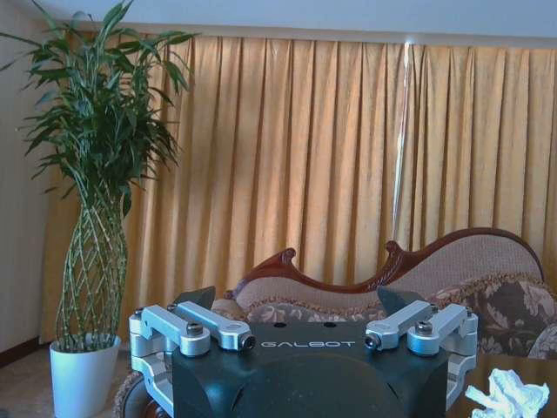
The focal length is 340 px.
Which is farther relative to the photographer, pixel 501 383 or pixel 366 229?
pixel 366 229

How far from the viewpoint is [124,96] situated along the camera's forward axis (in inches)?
72.54

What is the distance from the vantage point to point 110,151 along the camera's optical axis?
1732 millimetres

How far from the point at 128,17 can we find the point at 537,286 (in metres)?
2.760

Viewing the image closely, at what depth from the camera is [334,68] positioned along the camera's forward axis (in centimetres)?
243.9

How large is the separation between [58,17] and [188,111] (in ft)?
3.224

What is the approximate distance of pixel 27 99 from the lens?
2.245 m

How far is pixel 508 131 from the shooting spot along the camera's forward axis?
2.401 m

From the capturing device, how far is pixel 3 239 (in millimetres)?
2146

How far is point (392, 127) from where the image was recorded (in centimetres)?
240.8

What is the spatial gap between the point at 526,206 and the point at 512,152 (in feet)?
1.281

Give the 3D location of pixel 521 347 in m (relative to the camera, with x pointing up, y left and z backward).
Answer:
(-0.585, -1.055, -1.481)

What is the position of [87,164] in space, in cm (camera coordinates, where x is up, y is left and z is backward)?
(25.1, 97.1, -171.8)

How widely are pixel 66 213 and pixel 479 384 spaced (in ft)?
8.829

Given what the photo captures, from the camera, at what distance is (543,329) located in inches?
58.96

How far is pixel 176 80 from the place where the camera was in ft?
6.881

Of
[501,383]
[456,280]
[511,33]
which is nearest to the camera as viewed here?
[501,383]

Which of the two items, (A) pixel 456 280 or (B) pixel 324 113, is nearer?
(A) pixel 456 280

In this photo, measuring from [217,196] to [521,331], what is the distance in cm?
191.9

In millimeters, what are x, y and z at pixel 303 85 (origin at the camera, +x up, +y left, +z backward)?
(918, -169, -2451)

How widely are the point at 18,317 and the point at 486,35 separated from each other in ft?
11.790

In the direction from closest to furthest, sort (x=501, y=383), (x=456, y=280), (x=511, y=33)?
(x=501, y=383) → (x=456, y=280) → (x=511, y=33)
